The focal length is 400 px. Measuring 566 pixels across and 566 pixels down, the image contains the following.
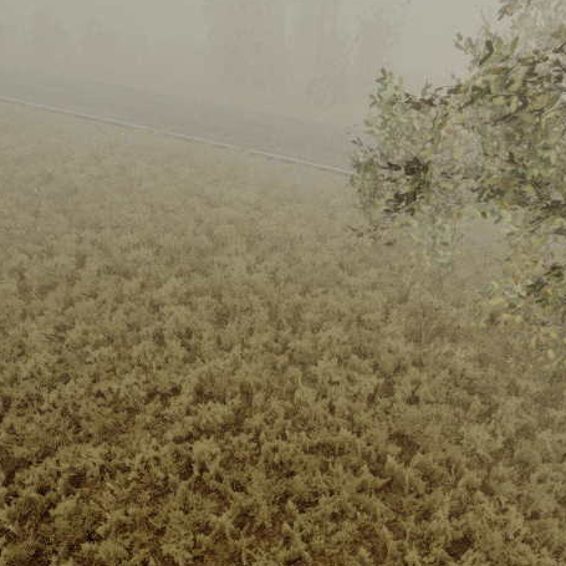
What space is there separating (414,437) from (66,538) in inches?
206

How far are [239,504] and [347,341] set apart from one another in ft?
12.8

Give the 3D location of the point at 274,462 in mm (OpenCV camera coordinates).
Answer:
(-124, 2810, 5981)

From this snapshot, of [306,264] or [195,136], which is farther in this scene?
[195,136]

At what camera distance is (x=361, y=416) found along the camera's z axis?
6584 millimetres

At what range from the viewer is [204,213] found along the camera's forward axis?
12.9 metres

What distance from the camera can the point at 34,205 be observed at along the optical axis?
507 inches

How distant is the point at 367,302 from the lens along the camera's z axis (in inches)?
350

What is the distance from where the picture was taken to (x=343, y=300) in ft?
30.2

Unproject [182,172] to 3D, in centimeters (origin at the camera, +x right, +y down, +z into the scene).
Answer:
(-349, -383, 1494)

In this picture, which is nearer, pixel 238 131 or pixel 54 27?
pixel 238 131

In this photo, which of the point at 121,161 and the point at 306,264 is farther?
the point at 121,161

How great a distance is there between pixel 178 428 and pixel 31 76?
30.5m

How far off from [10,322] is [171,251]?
12.6 feet

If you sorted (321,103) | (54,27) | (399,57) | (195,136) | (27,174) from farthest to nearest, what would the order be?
(399,57) > (54,27) > (321,103) > (195,136) > (27,174)

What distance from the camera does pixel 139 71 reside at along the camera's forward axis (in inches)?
1285

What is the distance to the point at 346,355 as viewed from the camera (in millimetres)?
7993

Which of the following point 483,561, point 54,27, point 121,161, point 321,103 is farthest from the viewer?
point 54,27

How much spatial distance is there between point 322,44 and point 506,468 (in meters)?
31.7

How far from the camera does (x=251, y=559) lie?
4857 millimetres

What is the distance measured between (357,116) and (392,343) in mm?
21064
